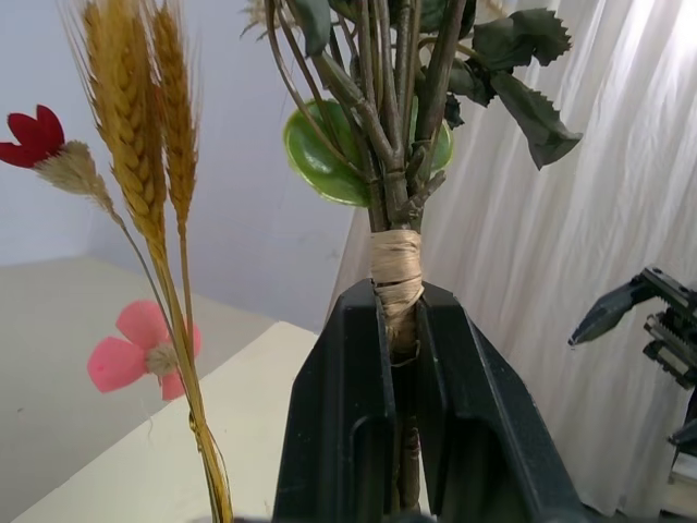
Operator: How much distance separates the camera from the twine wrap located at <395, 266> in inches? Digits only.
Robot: 3.5
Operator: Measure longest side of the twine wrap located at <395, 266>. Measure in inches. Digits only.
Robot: 1.0
